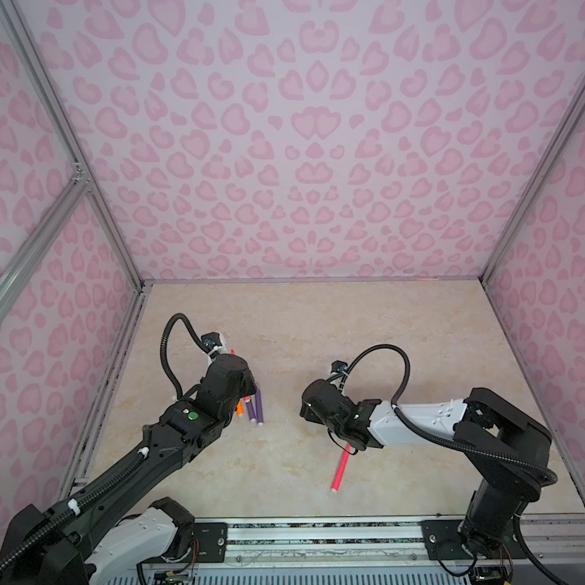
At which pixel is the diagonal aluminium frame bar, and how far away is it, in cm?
(27, 257), 72.9 cm
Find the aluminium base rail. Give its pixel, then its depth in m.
(378, 542), 0.757 m
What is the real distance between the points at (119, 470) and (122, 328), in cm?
77.3
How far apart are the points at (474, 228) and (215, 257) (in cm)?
81.8
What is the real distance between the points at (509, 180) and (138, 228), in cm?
107.2
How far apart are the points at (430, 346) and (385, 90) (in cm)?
67.8
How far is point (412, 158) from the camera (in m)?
0.956
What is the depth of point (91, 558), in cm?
47.4
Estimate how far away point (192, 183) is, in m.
1.001
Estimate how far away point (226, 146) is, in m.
0.926
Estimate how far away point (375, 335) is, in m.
1.084
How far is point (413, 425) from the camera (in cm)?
53.5
